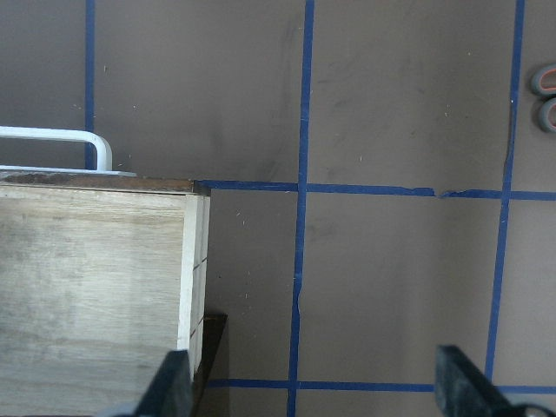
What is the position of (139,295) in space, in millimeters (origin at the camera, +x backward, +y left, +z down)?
(-350, 121, 74)

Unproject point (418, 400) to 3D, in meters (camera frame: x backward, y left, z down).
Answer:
(-0.491, -0.170, 0.232)

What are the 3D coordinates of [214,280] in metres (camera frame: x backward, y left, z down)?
(-0.474, 0.076, 0.082)

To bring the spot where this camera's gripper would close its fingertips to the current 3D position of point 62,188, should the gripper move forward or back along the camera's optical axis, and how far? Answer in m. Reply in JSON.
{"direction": "forward", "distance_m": 0.136}

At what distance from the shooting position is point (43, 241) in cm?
34.8

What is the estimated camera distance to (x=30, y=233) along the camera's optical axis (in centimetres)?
34.7

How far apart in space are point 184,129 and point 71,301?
0.703 feet

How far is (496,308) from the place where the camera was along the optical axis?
1.581 feet

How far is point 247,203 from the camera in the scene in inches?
18.32

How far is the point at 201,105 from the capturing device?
17.87 inches

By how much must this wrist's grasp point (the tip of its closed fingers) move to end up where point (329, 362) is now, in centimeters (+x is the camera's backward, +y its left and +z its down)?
(-32.5, -4.9, 12.6)

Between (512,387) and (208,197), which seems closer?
(208,197)

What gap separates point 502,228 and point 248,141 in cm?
31.4

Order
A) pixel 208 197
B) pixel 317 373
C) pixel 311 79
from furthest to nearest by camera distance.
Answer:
pixel 317 373 > pixel 311 79 > pixel 208 197

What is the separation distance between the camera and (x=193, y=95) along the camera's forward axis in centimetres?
45.3

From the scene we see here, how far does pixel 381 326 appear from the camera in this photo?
482 millimetres

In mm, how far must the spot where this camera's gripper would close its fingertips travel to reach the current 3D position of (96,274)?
253

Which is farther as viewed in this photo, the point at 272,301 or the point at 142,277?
the point at 272,301

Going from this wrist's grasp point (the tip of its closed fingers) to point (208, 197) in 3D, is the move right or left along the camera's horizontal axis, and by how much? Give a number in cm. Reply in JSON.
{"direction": "left", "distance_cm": 7.3}

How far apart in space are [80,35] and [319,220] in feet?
1.107

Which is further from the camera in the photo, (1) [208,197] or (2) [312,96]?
(2) [312,96]

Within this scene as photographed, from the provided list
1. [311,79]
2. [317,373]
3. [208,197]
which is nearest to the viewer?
[208,197]

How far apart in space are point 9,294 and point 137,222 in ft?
0.422

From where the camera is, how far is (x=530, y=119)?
0.461 metres

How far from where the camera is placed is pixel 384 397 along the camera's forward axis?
490 mm

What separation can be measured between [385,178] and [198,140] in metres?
0.218

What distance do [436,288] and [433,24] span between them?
11.90 inches
